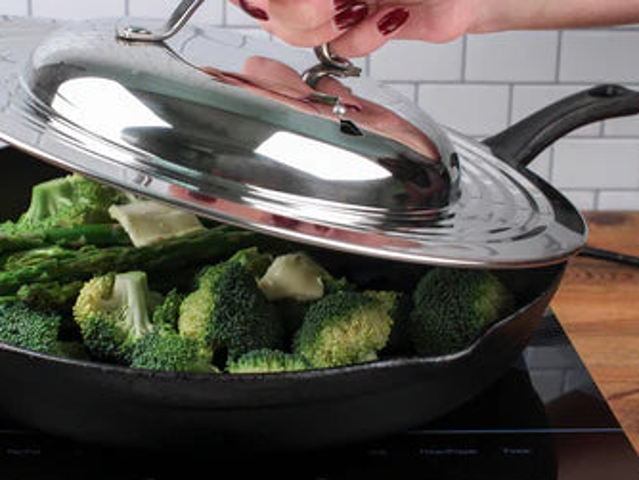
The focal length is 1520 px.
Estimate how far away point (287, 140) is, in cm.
64.9
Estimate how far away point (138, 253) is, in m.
0.73
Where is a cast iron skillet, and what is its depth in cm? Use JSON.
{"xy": [150, 396], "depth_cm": 61.9}
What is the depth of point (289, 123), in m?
0.66
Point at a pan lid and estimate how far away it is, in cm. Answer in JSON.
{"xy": [236, 132], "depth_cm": 64.9}
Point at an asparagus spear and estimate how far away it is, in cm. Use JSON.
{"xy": [121, 261], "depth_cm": 73.0}
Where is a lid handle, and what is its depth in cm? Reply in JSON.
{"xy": [198, 0], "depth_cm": 67.4}
